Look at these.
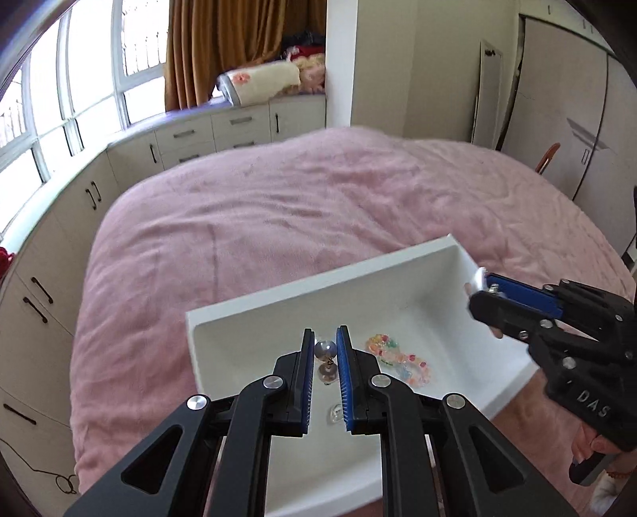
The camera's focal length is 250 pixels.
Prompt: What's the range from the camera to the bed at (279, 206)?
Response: Depth: 433 mm.

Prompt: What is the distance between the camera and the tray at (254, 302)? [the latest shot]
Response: Looks like 194 mm.

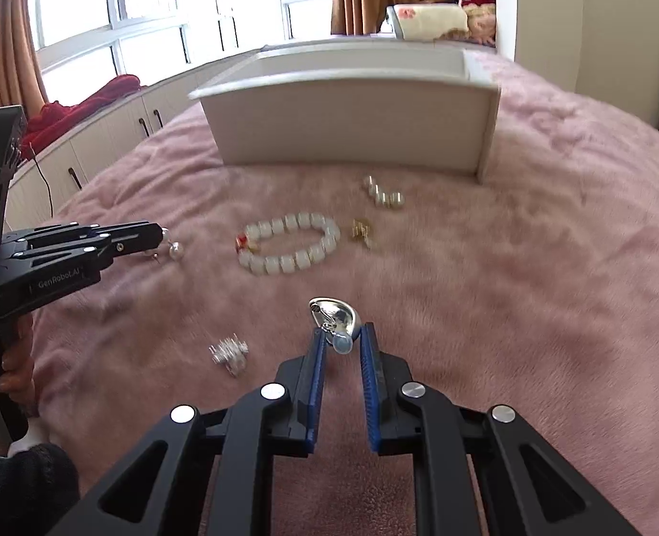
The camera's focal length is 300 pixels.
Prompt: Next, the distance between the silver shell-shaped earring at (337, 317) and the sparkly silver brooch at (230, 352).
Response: approx 65 mm

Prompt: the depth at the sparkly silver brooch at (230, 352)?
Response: Looks like 147 mm.

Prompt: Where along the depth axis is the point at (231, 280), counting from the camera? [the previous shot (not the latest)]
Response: The point at (231, 280) sits about 327 mm away.

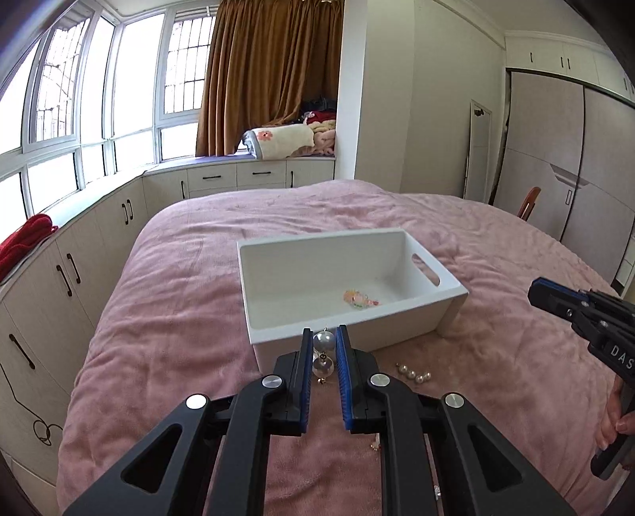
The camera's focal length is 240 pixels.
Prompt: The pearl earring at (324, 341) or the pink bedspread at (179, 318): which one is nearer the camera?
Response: Pretty sure it's the pearl earring.

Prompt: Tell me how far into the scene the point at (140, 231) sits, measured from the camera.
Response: It's 1287 mm away.

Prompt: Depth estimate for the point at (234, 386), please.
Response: Around 255 mm.

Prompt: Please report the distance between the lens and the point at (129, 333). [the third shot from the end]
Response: It's about 254 mm away.

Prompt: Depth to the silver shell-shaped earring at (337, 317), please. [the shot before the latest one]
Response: Close to 127 mm.

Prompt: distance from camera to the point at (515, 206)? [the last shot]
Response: Estimated at 1831 mm.

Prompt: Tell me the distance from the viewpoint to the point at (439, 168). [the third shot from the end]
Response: That's 587 mm.

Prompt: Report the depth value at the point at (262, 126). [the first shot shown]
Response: The camera is 1281 mm from the point at (262, 126).

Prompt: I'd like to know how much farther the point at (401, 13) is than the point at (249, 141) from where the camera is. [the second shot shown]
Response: Just about 858 mm.

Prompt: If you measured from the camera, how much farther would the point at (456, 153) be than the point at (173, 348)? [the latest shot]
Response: Estimated 1434 mm.

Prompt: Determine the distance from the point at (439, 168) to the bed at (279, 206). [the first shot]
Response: Somewhere around 473 mm.

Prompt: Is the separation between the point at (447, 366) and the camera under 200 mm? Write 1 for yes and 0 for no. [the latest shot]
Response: 0

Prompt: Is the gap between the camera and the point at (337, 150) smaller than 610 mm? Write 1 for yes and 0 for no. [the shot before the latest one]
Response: 1

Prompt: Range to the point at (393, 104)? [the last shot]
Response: Depth: 1259 mm.

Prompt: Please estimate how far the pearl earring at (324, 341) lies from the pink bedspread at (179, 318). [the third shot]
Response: About 301 mm apart.

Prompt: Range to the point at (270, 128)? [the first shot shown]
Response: 1310 mm from the camera.

